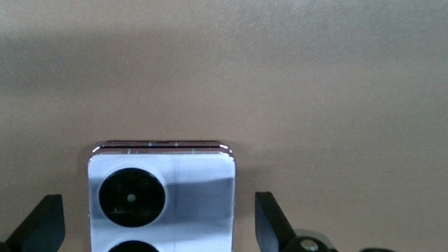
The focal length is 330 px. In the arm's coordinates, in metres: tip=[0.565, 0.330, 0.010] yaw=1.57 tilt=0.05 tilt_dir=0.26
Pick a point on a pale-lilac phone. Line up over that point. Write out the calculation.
Pale-lilac phone: at (162, 214)
Going straight down, the gripper lands at: (159, 198)
Error right in the picture ≈ 0.002 m
Error up in the picture ≈ -0.005 m
Picture right, in the arm's axes = (cos(yaw), sin(yaw)) = (cos(1.57), sin(1.57)) = (0.001, 1.000)
Picture up, in the arm's axes = (-sin(yaw), cos(yaw)) = (-1.000, 0.001)
Move = error right × picture right + error up × picture up = 0.002 × (0.001, 1.000) + (-0.005) × (-1.000, 0.001) = (0.005, 0.002) m
Target = tip + move = (0.565, 0.330) + (0.005, 0.002) = (0.570, 0.332) m
Distance to move = √(0.005² + 0.002²) = 0.005 m
Lined up before moving (within 0.02 m)? 0.005 < 0.02, so yes
